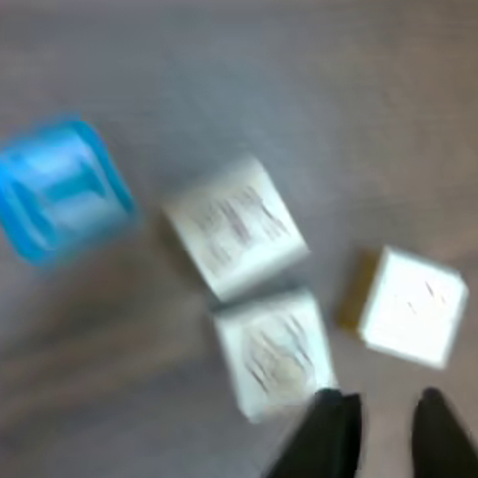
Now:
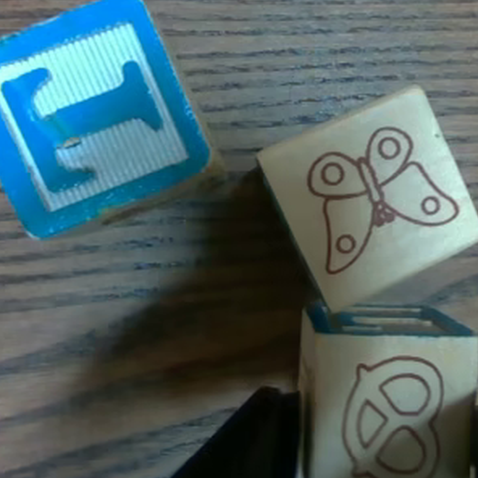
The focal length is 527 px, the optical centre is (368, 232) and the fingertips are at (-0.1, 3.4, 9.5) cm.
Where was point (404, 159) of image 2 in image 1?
[253, 203]
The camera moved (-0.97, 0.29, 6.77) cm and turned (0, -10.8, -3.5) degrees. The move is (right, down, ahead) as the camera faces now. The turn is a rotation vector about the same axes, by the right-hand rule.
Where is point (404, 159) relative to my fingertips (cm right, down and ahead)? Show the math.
Same point in image 1: (253, 203)
Lens distortion: small
Without the rotation = (253, 203) rotated by (0, 10.8, 3.5) degrees = (356, 200)
Disparity in x = 356 - 404 = -48 px
Pixels from centre = 356 - 368 = -12 px
Depth = (focal length * move right - pixels from centre * move ahead) / disparity = (527 * (-0.97) - (-12) * 6.77) / (-48) = (-511.19 - (-81.24)) / (-48) = -429.95 / (-48) = 9.0 cm
Right of the camera = (x - centre x) * depth / focal length = (404 - 368) * 9.0 / 527 = 0.6 cm
Down from the camera = (y - centre y) * depth / focal length = (159 - 232) * 9.0 / 527 = -1.2 cm
Offset = (right, down, depth) - fingertips = (0.6, -1.2, 9.0) - (-0.1, 3.4, 9.5) = (0.7, -4.6, -0.5) cm
If I closed now, would that point be between the fingertips? no
